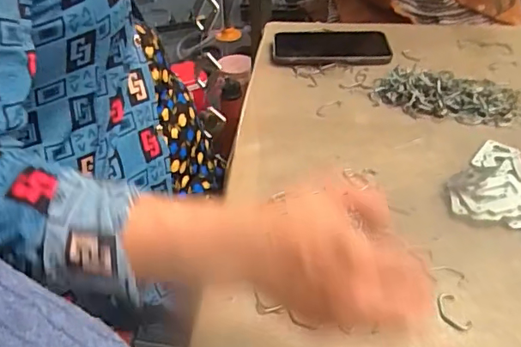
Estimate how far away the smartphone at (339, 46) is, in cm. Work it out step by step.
Edge pixels: (271, 50), (391, 48)
Actual size parallel to the image plane: about 17.2 cm
Size in pixels = sqrt((391 - 271)^2 + (50 - 48)^2) = 120 px
Focal length: about 520 px
Distance from the camera = focal length * actual size / size in pixels = 520 * 17.2 / 120 = 74.5 cm
